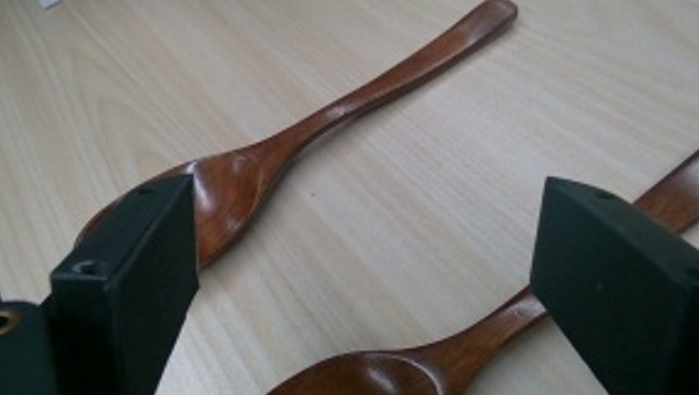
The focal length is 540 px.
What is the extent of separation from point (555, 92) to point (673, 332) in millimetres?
137

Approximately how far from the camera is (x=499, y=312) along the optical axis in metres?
0.14

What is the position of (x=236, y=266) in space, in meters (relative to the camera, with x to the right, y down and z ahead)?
(-0.037, 0.022, 0.174)

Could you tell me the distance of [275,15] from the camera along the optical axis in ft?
0.78

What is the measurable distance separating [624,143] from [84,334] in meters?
0.17

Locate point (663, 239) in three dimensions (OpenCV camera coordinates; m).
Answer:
(0.044, 0.006, 0.079)

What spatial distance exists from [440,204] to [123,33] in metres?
0.18

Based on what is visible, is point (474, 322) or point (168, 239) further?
point (474, 322)

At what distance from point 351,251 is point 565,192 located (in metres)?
0.09

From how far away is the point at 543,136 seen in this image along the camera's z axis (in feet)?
0.60

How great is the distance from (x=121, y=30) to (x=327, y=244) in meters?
0.16

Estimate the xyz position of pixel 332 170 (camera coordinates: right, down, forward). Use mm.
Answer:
(-6, -10, 189)

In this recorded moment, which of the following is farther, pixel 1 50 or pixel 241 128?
pixel 1 50

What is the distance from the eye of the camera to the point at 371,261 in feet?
0.55

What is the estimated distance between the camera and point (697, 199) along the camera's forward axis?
15.8cm

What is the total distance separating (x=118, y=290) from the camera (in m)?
0.07

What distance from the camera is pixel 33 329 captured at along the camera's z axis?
62mm

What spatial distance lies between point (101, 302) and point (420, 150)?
0.450 feet

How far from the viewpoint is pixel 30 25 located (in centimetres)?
26.9

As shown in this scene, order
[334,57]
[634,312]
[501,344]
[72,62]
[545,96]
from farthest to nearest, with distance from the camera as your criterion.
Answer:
1. [72,62]
2. [334,57]
3. [545,96]
4. [501,344]
5. [634,312]

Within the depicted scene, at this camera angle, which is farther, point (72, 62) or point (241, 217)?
point (72, 62)

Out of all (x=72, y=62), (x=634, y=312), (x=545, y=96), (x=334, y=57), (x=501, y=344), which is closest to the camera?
(x=634, y=312)

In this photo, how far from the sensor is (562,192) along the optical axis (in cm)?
9.5
